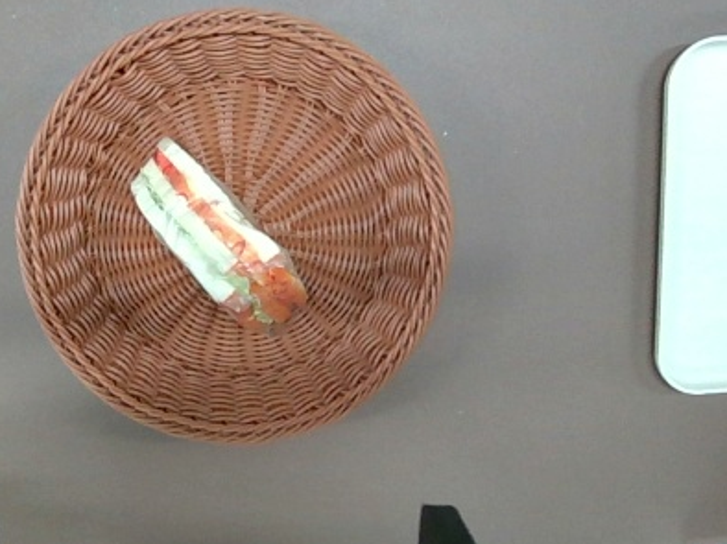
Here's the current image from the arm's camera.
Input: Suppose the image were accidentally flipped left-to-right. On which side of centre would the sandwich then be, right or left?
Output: right
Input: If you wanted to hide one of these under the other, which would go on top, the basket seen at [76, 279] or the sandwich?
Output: the basket
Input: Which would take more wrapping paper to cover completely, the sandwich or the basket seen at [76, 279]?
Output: the basket
